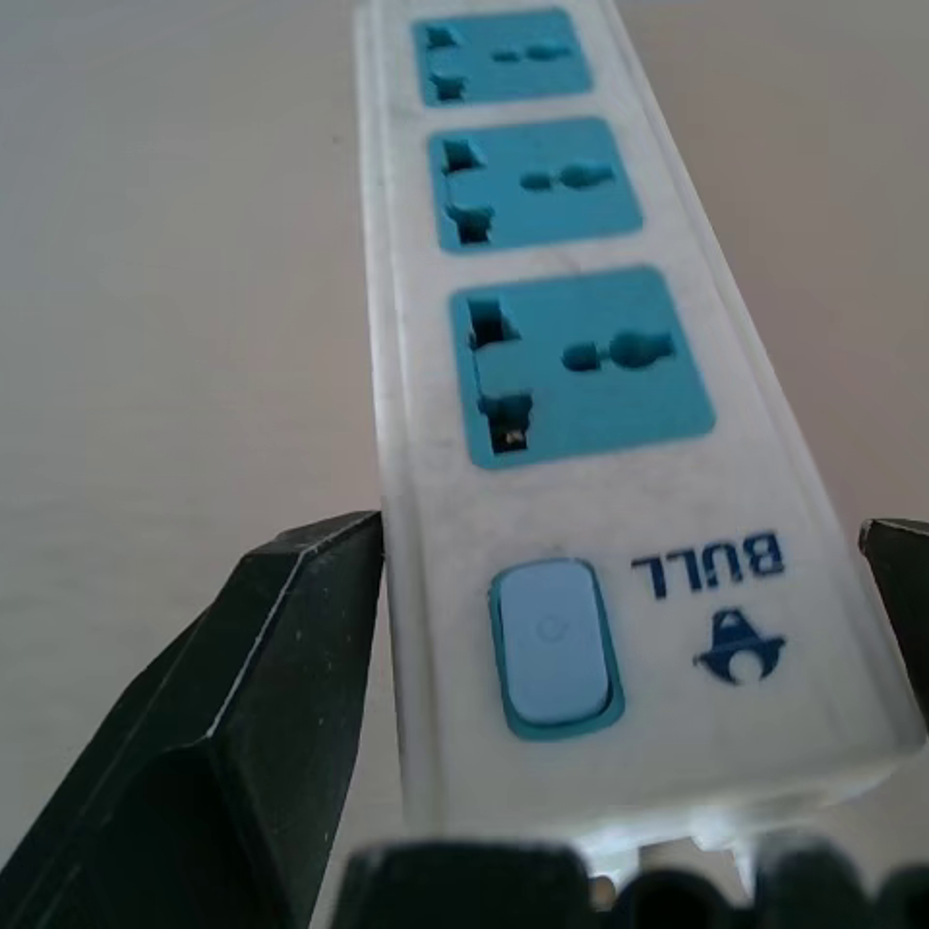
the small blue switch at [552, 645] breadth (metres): 0.013
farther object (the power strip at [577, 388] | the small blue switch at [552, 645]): power strip
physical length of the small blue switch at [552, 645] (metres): 0.019
